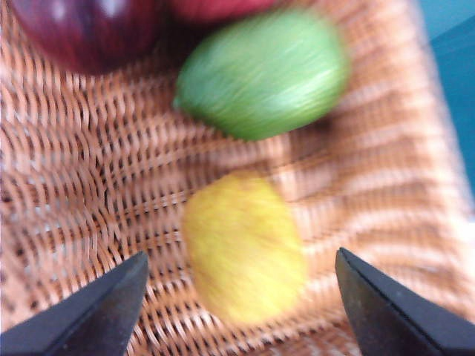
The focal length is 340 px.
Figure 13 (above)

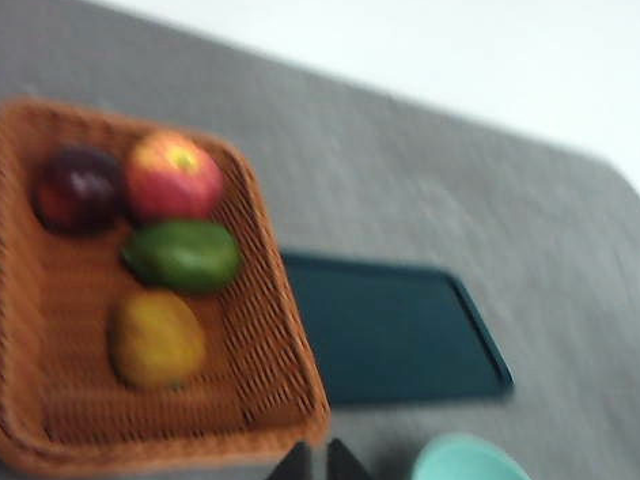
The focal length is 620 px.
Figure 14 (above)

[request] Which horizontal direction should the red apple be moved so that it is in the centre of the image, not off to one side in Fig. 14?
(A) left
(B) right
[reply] B
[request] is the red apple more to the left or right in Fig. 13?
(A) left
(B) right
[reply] A
